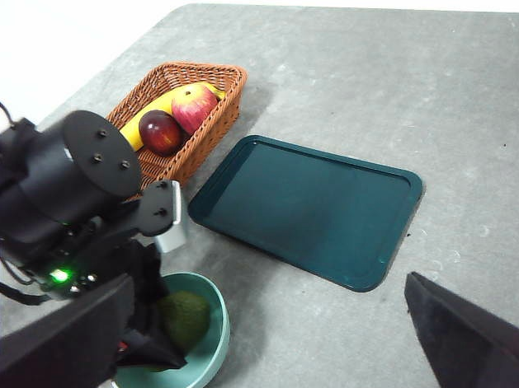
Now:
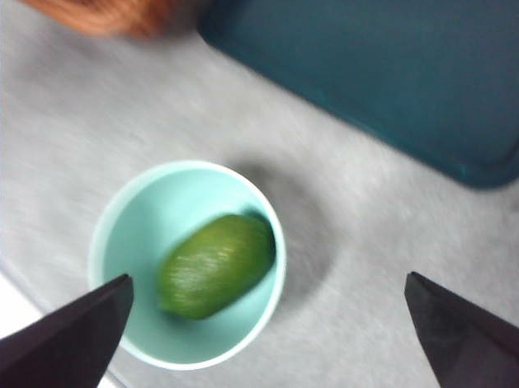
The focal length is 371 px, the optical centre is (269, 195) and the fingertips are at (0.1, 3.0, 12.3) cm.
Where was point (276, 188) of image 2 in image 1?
[235, 303]
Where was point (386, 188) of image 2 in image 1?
[305, 296]
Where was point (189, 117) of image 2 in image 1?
[180, 264]
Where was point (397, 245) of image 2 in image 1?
[313, 332]
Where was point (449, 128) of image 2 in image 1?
[338, 256]
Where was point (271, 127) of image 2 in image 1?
[233, 266]
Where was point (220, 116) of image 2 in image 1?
[199, 262]
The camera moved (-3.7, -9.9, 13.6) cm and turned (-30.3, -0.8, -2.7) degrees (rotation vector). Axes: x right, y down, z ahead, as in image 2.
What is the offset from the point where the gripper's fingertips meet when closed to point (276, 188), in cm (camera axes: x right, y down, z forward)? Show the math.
Same point in image 1: (235, 303)
Lens distortion: small
Without the rotation = (235, 303) rotated by (30.3, 0.8, 2.7) degrees = (240, 100)
Disparity in y = 100 - 188 = -88 px
Pixels from centre = 100 - 195 = -95 px
Depth = (focal length × move down - pixels from centre × move ahead) / disparity = (371 × (-9.9) - (-95) × 13.6) / (-88) = (-3672.9 - (-1292)) / (-88) = -2380.9 / (-88) = 27.1 cm
Right of the camera = (x - centre x) × depth / focal length = (276 - 269) × 27.1 / 371 = 0.5 cm
Down from the camera = (y - centre y) × depth / focal length = (188 - 195) × 27.1 / 371 = -0.5 cm
From the fingertips = (right, down, depth) - fingertips = (0.5, -0.5, 27.1) - (0.1, 3.0, 12.3) = (0.4, -3.5, 14.8) cm
Between the fingers? no
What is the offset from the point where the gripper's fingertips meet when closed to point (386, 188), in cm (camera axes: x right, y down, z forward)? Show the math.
Same point in image 1: (305, 296)
Lens distortion: small
Without the rotation = (305, 296) rotated by (30.3, 0.8, 2.7) degrees = (310, 97)
Disparity in y = 97 - 188 = -91 px
Pixels from centre = 97 - 195 = -98 px
Depth = (focal length × move down - pixels from centre × move ahead) / disparity = (371 × (-9.9) - (-98) × 13.6) / (-91) = (-3672.9 - (-1332.8)) / (-91) = -2340.1 / (-91) = 25.7 cm
Right of the camera = (x - centre x) × depth / focal length = (386 - 269) × 25.7 / 371 = 8.1 cm
Down from the camera = (y - centre y) × depth / focal length = (188 - 195) × 25.7 / 371 = -0.5 cm
From the fingertips = (right, down, depth) - fingertips = (8.1, -0.5, 25.7) - (0.1, 3.0, 12.3) = (8.0, -3.5, 13.4) cm
Between the fingers? no
